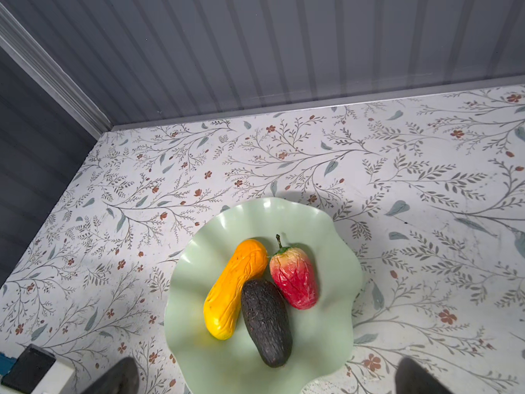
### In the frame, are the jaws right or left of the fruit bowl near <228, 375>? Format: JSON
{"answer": "right"}

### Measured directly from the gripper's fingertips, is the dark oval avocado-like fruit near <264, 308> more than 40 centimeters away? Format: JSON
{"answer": false}

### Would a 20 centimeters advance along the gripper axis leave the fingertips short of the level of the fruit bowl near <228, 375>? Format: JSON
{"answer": false}

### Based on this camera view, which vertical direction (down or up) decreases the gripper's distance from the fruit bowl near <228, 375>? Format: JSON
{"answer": "down"}

